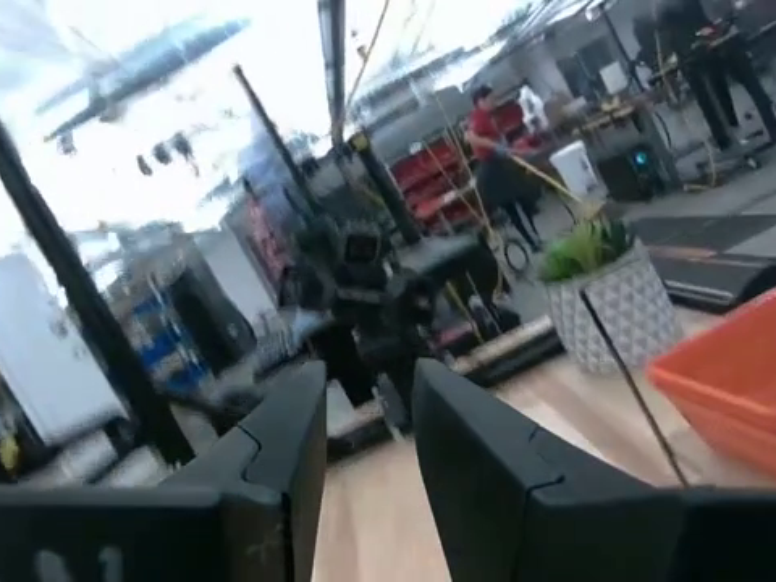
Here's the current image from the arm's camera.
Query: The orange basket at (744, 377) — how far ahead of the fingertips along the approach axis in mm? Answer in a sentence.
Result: Projected onto the approach axis, the distance from the fingertips to the orange basket comes to 234 mm.
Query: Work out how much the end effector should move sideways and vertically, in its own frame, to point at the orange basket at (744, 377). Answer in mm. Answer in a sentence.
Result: The in-plane displacement from the gripper axis to the orange basket at (744, 377) amounts to 300 mm to the right and 133 mm down.
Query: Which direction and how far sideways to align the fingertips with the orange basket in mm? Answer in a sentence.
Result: Measured sideways from the fingers, the position of the orange basket is 300 mm to the right.
